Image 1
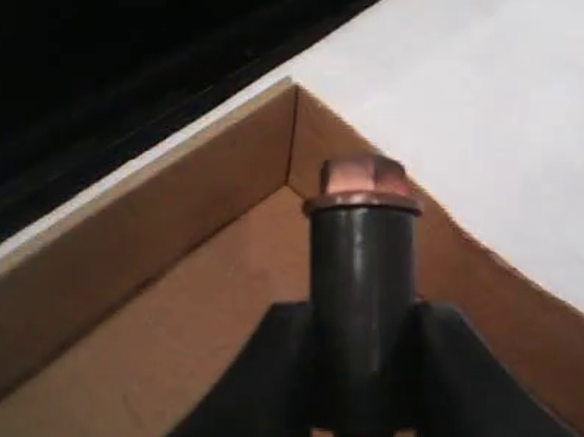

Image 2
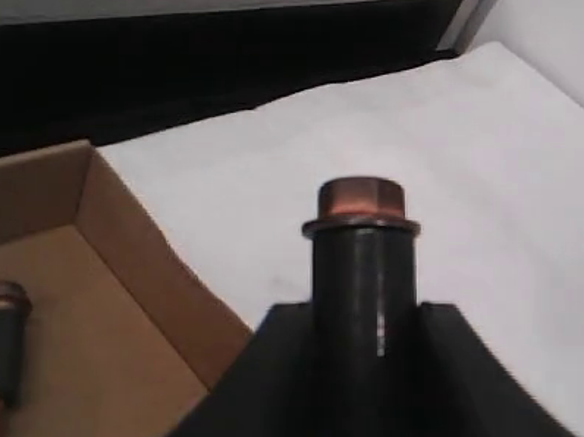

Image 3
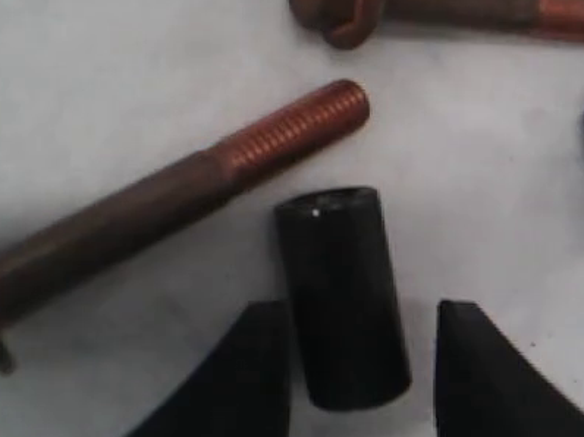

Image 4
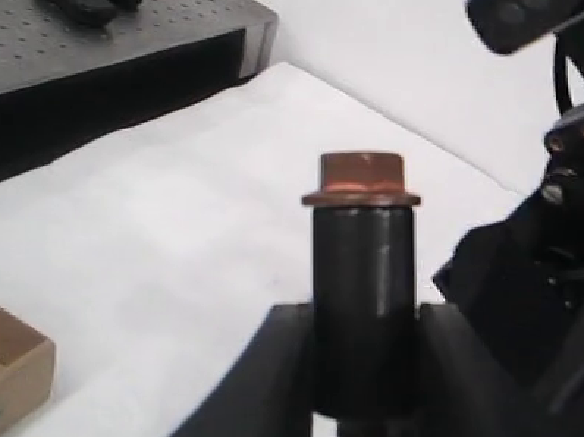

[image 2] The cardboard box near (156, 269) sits 30.7 centimeters from the camera.
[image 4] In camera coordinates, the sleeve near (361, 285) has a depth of 11.1 centimeters.
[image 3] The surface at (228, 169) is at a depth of 10.9 centimeters.
